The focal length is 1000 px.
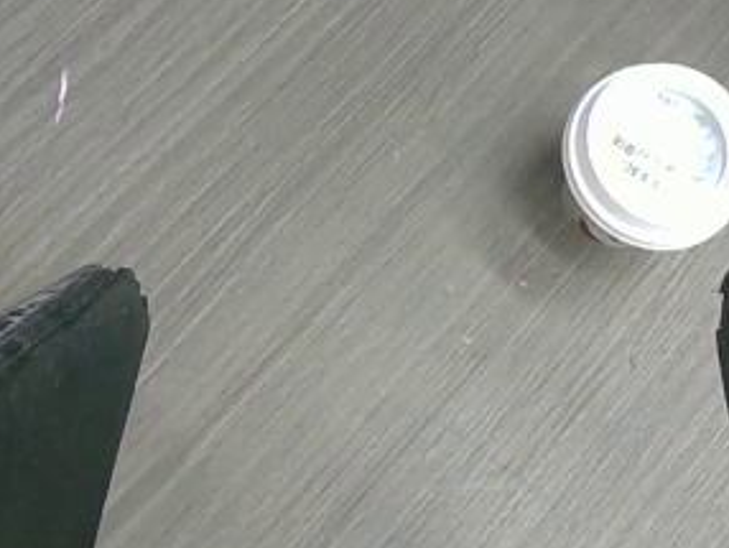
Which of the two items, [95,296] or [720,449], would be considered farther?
[720,449]

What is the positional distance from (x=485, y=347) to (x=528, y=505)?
0.216ft

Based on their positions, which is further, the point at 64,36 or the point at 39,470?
the point at 64,36

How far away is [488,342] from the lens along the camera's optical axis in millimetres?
425

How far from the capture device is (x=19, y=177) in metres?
0.431

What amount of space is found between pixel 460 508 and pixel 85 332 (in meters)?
0.304

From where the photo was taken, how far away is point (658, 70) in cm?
37.3

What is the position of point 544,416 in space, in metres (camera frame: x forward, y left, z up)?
(0.420, -0.075, -0.059)

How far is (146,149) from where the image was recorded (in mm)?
435

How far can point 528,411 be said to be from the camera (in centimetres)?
42.0

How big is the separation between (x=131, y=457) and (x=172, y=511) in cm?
2.6

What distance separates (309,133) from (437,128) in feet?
0.185

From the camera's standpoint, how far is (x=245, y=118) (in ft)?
1.439

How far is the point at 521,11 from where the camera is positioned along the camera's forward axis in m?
0.454

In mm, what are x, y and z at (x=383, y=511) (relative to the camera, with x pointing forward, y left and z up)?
(411, -8, -93)

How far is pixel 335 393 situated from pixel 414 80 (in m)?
0.142

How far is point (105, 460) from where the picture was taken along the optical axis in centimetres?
14.1

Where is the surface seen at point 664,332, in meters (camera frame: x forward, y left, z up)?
(0.428, -0.129, -0.025)

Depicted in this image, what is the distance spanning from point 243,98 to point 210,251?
2.73 inches

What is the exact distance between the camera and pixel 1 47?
44.1 cm
